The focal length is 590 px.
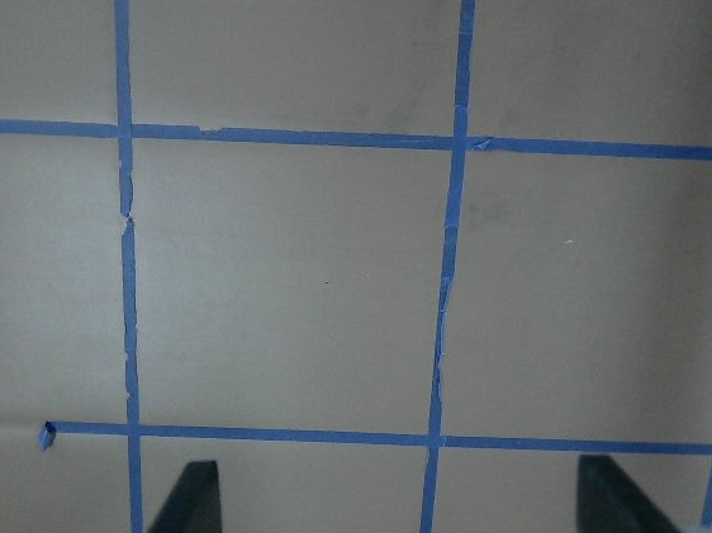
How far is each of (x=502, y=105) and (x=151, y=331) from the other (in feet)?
1.035

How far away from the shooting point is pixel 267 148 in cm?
43.1

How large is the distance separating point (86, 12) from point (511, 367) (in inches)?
16.17

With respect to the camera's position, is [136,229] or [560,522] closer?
[136,229]

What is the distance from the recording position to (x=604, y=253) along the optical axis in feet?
1.481

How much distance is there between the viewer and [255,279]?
451mm

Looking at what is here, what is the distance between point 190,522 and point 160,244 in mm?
351

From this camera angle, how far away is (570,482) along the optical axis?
49.2 centimetres

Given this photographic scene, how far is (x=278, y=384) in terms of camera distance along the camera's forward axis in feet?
1.541

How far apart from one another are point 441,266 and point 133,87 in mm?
261

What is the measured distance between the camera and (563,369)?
471mm

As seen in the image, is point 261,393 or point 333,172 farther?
point 261,393

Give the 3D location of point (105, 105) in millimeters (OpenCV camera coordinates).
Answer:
(-181, -116, 423)

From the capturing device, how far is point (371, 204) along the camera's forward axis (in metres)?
0.441

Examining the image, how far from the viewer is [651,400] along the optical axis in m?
0.478

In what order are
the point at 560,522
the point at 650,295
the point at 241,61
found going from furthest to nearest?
the point at 560,522
the point at 650,295
the point at 241,61

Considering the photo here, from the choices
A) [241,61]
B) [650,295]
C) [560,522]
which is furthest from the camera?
[560,522]

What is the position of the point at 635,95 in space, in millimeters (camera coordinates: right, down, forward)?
(202, -124, 427)

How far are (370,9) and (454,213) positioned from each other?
15.7cm

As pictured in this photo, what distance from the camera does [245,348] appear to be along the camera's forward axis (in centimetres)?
46.3

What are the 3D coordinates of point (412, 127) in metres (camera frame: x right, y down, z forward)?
(0.041, -0.102, 0.429)

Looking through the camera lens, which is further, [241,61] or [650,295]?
[650,295]

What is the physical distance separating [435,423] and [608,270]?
0.595ft
